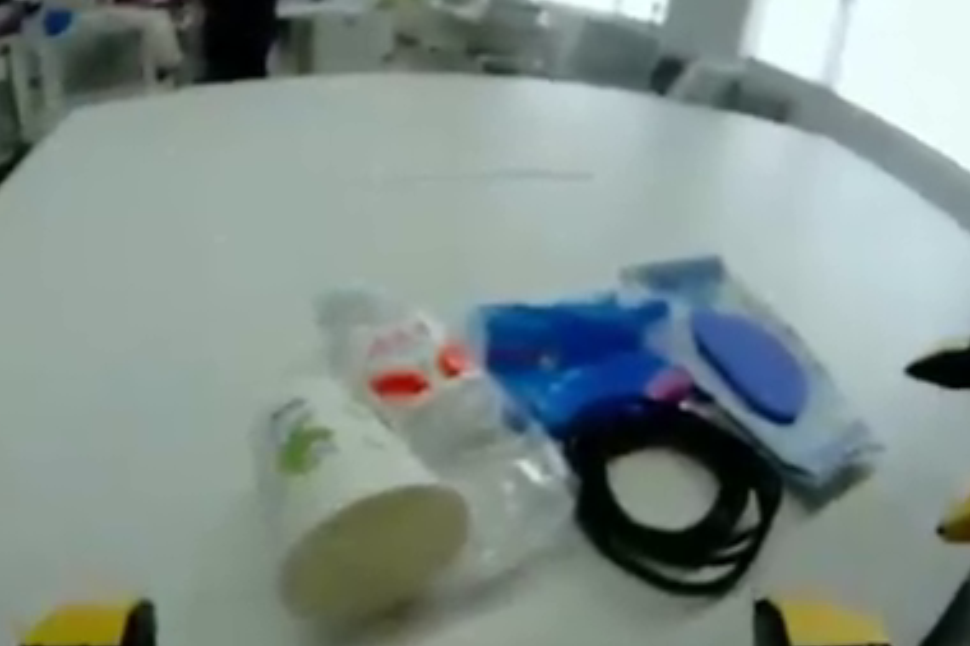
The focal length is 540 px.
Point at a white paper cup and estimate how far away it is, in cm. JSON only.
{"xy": [363, 519], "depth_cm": 16.3}
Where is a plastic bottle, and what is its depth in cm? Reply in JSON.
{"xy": [396, 358], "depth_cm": 23.5}
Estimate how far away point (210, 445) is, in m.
0.251
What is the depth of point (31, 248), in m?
0.379
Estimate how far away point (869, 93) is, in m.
1.633
